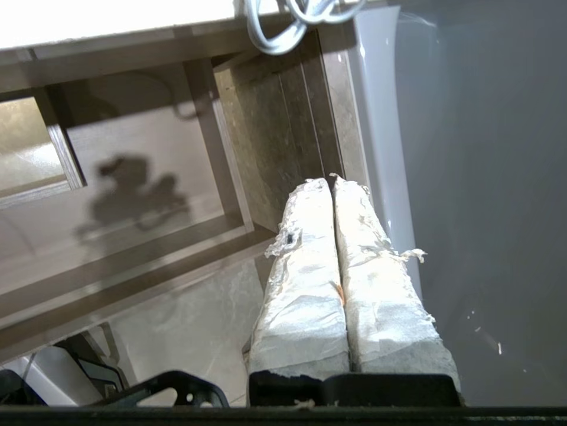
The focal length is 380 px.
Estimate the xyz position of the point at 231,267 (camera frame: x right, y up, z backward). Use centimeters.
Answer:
(-9.0, -9.5, -66.9)

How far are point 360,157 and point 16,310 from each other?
2.067ft

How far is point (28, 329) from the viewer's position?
0.602m

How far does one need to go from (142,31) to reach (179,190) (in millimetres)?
608

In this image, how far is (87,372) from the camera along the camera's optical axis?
0.824 metres

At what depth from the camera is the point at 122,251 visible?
2.544 feet

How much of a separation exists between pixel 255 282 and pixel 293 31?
87.2 centimetres

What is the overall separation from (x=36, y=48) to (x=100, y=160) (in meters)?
0.576

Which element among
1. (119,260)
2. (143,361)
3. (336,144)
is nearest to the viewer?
(336,144)

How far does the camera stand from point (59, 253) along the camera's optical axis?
0.730 metres

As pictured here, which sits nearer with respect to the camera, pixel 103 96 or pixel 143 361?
pixel 103 96

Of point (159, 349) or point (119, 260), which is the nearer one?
point (119, 260)

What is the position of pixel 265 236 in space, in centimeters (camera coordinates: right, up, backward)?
(-3.5, -4.6, -73.5)

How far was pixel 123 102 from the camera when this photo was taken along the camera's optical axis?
2.385 ft

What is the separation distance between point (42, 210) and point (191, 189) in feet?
0.892

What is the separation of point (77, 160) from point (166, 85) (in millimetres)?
225

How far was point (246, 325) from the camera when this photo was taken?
1.077 metres

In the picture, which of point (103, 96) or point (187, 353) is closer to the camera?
point (103, 96)

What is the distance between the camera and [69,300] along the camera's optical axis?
0.653m

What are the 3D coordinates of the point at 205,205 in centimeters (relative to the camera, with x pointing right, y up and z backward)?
(-17.1, 1.6, -83.8)

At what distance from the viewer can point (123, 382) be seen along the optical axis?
0.902 metres

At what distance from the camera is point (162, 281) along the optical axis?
0.659 m

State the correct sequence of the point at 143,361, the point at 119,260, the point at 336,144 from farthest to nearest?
the point at 143,361 > the point at 119,260 > the point at 336,144
